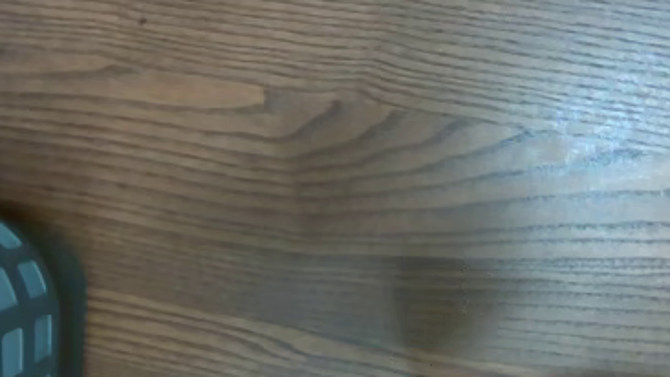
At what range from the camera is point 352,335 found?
0.311 metres

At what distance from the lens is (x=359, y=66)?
30.1 centimetres

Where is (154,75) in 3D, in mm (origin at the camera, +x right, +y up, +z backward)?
(-93, 58, -324)

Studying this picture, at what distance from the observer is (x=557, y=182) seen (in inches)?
11.19

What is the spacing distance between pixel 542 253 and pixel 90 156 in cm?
24.5

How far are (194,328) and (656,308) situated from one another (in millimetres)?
242

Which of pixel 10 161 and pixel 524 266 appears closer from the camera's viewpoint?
pixel 524 266

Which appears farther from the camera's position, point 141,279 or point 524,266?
point 141,279

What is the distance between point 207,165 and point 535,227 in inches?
6.77

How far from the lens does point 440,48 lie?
29.2 cm

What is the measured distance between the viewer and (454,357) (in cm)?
30.0

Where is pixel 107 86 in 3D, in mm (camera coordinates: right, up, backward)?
(-120, 53, -331)

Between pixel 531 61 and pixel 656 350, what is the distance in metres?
0.156

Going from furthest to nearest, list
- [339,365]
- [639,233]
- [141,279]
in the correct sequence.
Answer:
1. [141,279]
2. [339,365]
3. [639,233]

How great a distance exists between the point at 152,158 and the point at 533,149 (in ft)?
0.650

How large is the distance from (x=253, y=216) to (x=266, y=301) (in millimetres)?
46

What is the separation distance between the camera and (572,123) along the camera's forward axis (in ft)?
0.922

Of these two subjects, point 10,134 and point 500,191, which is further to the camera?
point 10,134

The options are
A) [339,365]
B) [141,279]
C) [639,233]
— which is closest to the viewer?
[639,233]

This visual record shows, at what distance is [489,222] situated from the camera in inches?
11.51

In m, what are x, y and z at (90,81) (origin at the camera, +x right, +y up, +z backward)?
(-0.129, 0.056, -0.332)

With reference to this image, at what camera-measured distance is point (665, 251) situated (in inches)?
10.84

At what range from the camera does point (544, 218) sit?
0.286 m
